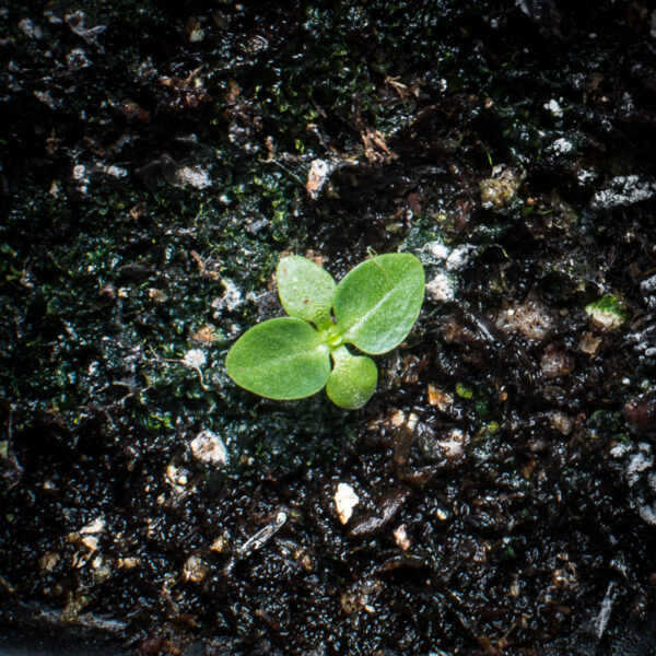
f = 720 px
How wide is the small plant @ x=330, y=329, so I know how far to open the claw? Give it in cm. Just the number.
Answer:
1.6
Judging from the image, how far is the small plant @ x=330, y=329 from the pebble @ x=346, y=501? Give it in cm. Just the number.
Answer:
1.3
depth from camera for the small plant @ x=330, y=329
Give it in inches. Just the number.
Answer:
2.2
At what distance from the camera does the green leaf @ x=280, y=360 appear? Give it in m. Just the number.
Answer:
0.053
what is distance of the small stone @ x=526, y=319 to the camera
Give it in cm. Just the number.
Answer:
5.5
